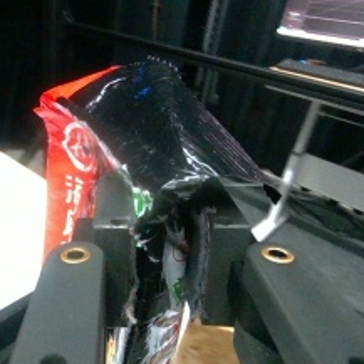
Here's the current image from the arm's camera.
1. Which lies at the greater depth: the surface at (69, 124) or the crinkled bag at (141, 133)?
The surface at (69, 124)
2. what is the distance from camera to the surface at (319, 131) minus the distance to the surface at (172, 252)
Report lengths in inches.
64.9in
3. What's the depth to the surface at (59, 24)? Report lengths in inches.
57.5in
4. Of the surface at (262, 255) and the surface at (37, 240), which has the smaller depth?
The surface at (262, 255)
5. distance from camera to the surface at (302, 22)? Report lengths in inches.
58.5in
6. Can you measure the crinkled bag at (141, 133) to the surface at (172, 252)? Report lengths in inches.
1.3in
